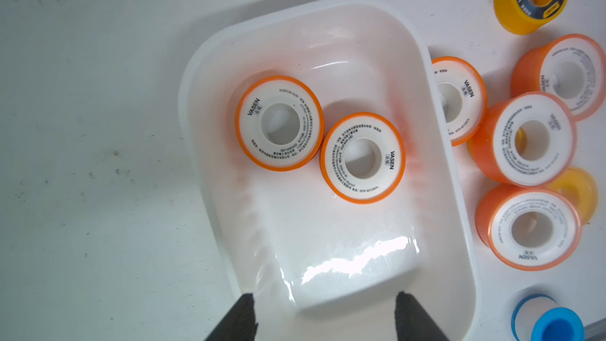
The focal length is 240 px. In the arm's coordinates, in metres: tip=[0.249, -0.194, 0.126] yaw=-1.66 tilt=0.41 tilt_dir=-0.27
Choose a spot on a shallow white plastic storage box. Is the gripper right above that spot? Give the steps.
Shallow white plastic storage box: at (328, 241)
Spot straight below the gripper: (323, 220)
Gap right in the image ≈ 0.005 m
Gap up in the image ≈ -0.019 m
Image right, in the arm's axes = (cos(yaw), sin(yaw)) = (cos(-1.66), sin(-1.66)) = (-0.089, -0.996)
Image up, in the arm's axes = (-sin(yaw), cos(yaw)) = (0.996, -0.089)
Move = gap right × image right + gap up × image up = 0.005 × (-0.089, -0.996) + (-0.019) × (0.996, -0.089) = (-0.019, -0.003) m
New position = tip + move = (0.249, -0.194) + (-0.019, -0.003) = (0.230, -0.197) m
Distance to move = √((-0.019)² + (-0.003)²) = 0.019 m
Lined up (within 0.02 m)? 0.019 < 0.02, so yes
